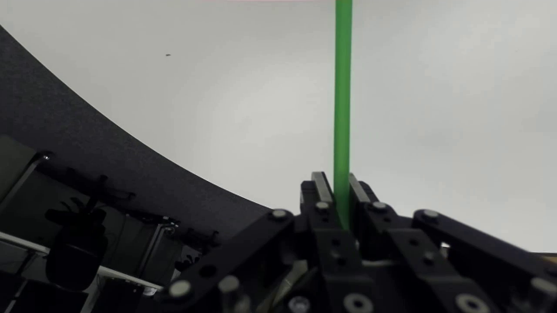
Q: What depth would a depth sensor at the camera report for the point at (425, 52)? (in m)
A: Around 0.29 meters.
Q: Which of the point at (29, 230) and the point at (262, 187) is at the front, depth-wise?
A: The point at (262, 187).
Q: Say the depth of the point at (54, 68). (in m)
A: Around 0.44 meters.
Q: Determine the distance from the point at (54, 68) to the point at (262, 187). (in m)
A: Around 0.40 meters.
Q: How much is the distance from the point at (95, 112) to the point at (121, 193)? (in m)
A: Around 1.65 meters.
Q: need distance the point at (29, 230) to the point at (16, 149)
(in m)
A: Around 0.90 meters.
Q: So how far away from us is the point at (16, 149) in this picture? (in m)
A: Around 2.90 meters.
